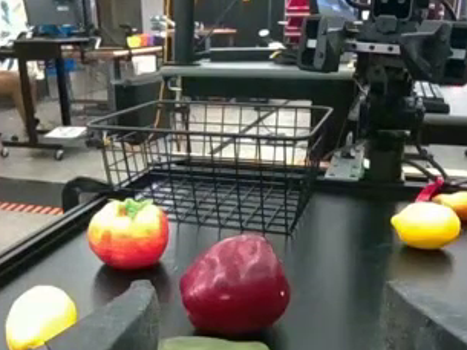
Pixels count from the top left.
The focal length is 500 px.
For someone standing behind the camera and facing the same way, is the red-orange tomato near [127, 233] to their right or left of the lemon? Right
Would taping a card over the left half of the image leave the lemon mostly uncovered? No
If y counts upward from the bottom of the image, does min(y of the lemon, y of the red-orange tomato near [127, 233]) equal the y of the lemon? Yes
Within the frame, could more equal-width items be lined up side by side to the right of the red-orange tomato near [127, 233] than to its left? Yes
